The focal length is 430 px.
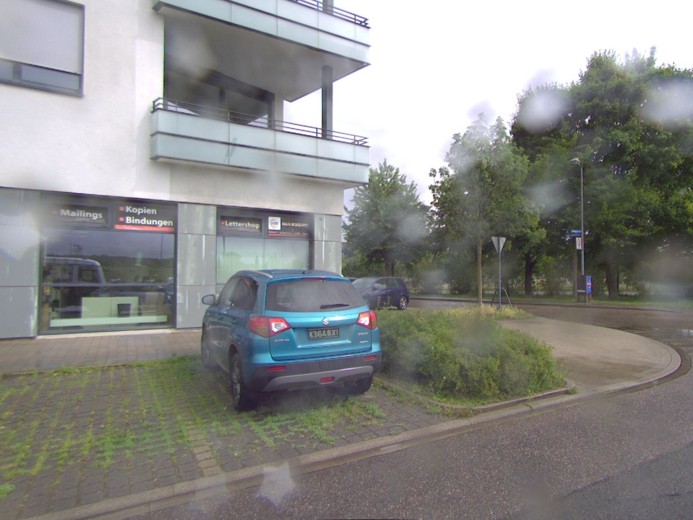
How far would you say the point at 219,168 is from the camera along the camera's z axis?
37.3ft

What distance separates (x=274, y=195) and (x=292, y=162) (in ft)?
3.28

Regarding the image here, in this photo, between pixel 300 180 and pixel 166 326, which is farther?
pixel 300 180

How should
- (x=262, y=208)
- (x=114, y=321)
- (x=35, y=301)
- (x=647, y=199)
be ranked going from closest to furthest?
(x=35, y=301) → (x=114, y=321) → (x=262, y=208) → (x=647, y=199)

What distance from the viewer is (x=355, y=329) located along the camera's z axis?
5.05 metres

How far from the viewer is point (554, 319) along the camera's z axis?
13.4 m

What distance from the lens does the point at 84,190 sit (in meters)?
10.2

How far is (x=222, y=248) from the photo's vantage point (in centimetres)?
1192

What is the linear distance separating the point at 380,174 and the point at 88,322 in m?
26.6

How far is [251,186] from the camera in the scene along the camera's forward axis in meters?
11.8

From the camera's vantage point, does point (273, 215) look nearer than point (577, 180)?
Yes

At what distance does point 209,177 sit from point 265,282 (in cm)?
731

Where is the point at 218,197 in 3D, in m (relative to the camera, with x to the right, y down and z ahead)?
(-3.32, -1.55, 11.30)

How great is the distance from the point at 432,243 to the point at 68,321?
1006 inches

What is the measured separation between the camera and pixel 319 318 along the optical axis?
4.84 m

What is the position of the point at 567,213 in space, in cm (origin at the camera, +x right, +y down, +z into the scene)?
(1229, -248, 2311)

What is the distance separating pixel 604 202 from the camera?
72.1 ft

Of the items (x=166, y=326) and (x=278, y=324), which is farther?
(x=166, y=326)

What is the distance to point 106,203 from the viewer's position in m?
10.5

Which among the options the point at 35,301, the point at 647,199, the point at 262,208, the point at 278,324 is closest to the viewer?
the point at 278,324

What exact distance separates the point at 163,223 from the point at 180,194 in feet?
2.73

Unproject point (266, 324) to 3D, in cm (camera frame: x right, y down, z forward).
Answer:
(-86, 67, 466)

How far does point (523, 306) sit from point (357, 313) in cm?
1335
